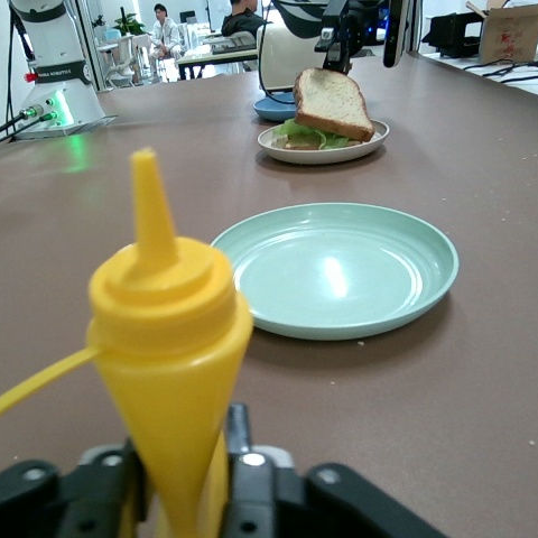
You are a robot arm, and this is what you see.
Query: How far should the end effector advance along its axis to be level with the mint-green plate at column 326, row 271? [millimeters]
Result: The axial distance from the jaws to the mint-green plate at column 326, row 271 is 205 mm.
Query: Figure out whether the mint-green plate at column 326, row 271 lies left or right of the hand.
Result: Horizontally, the mint-green plate at column 326, row 271 is offset from the gripper to the right.
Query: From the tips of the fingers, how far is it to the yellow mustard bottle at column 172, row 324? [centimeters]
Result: Distance from the claw tips to the yellow mustard bottle at column 172, row 324 is estimated at 9.2 cm.
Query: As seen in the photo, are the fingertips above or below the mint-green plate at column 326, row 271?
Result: The fingertips appear below the mint-green plate at column 326, row 271 in the photo.
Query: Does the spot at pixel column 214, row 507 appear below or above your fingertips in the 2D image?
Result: The spot at pixel column 214, row 507 appears below the fingertips in the 2D image.
